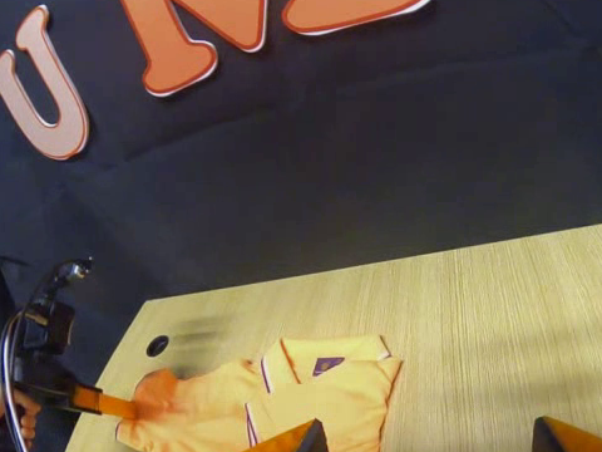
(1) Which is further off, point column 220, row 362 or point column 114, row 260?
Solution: point column 114, row 260
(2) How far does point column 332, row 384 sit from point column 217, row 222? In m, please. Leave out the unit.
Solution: 0.328
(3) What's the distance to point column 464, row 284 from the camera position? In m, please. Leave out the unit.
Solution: 0.490
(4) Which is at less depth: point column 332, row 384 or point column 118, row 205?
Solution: point column 332, row 384
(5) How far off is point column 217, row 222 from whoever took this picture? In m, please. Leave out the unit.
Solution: 0.623
